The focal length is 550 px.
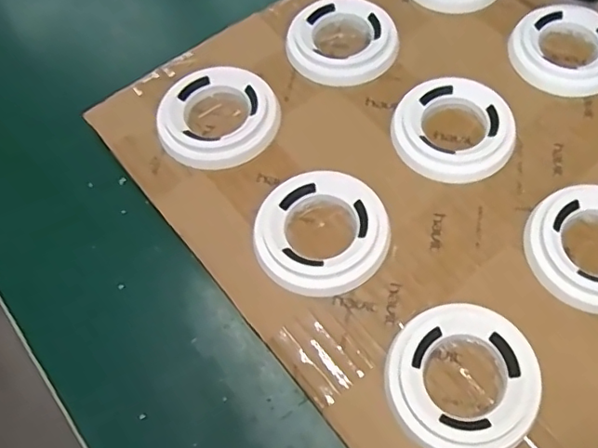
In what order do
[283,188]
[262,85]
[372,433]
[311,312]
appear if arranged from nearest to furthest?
[372,433], [311,312], [283,188], [262,85]

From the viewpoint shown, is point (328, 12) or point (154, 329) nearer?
point (154, 329)

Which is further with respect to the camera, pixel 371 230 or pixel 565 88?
pixel 565 88

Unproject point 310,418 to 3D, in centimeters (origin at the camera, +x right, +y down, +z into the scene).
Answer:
(0.7, 9.5, 26.8)

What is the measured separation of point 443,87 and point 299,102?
8.9cm

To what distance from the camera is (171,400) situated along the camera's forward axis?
0.28 m

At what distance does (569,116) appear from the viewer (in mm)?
321

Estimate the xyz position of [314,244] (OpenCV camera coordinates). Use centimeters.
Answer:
(1.0, 1.2, 30.8)

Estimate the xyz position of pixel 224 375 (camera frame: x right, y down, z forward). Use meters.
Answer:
(-0.036, 0.078, 0.285)

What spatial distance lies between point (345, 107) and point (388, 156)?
0.04 m

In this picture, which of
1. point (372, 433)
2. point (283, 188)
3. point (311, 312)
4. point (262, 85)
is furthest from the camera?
point (262, 85)

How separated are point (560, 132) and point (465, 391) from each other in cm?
16.8

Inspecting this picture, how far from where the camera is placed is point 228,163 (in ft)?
1.07

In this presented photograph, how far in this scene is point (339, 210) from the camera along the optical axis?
1.002ft

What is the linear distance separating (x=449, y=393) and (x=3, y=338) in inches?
42.69

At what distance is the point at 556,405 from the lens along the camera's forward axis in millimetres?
247

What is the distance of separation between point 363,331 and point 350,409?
39 mm

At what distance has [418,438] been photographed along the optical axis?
240 mm

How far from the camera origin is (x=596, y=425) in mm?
240

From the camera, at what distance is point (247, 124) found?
0.33 meters

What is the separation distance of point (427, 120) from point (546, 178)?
0.255 feet

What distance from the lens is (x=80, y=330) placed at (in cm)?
30.4

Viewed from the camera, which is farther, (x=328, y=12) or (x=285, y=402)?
(x=328, y=12)
